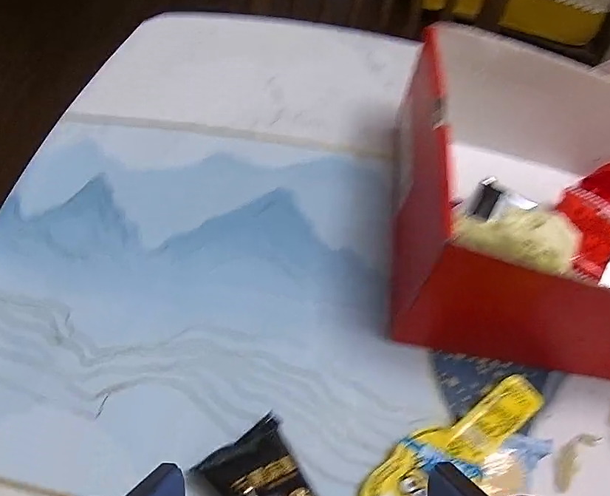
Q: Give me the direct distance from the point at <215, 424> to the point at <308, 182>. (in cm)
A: 19.3
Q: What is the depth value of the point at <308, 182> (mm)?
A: 409
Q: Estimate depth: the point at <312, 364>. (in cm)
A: 32.2
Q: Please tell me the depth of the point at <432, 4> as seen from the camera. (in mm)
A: 1814
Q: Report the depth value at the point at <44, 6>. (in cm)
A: 188.3
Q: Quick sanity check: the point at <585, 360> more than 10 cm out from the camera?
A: yes
